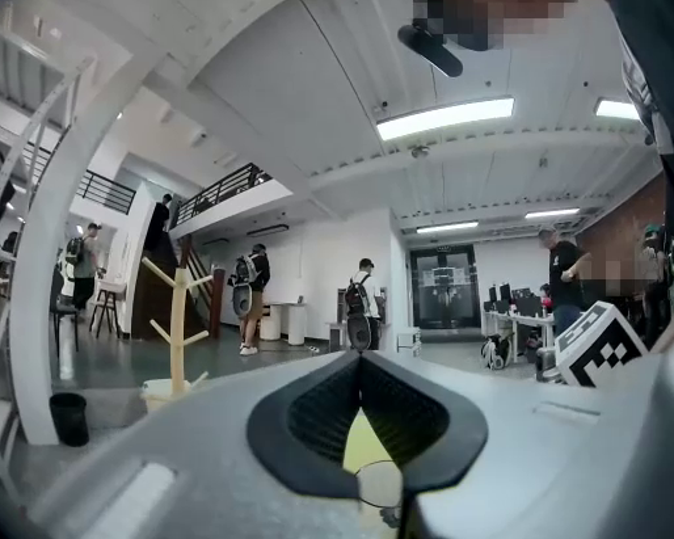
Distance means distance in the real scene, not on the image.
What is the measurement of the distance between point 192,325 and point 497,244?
8808mm

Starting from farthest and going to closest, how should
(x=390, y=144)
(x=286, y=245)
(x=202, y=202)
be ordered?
(x=202, y=202), (x=286, y=245), (x=390, y=144)

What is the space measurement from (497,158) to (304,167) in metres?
3.179

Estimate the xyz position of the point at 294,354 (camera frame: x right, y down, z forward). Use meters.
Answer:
(-0.702, 1.379, 3.093)

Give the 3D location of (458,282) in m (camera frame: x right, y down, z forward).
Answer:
(3.916, 0.475, 5.717)

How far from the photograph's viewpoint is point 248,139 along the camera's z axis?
7.071 ft

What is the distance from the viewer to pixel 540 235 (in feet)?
14.455

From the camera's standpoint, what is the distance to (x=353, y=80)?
150.3 cm

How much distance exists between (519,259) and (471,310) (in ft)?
7.661

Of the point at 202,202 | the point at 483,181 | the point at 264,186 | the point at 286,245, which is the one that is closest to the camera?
the point at 483,181

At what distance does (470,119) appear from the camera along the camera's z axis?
1.314 meters

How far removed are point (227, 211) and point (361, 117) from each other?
3.828 metres

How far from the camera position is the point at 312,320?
431.0 centimetres

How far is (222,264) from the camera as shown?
21.127 ft

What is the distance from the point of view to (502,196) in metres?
3.228

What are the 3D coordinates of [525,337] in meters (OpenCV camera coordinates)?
(3.585, 1.414, 2.771)

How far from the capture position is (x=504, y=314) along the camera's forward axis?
3.113m

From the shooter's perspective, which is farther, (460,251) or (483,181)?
(460,251)

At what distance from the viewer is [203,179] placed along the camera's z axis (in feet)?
25.768

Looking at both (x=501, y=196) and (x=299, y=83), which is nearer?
(x=299, y=83)

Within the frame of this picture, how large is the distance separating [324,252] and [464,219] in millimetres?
3450

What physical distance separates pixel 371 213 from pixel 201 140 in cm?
831.2

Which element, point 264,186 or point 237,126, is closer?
point 237,126
